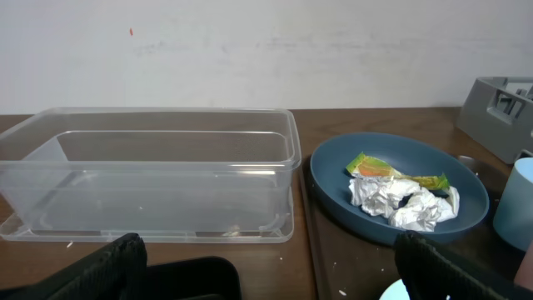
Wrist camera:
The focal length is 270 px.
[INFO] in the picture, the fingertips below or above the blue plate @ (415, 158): Below
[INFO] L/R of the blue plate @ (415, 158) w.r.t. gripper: Right
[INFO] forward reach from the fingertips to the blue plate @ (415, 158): 0.278 m
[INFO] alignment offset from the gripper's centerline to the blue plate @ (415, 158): 0.214 m to the right / 0.112 m down
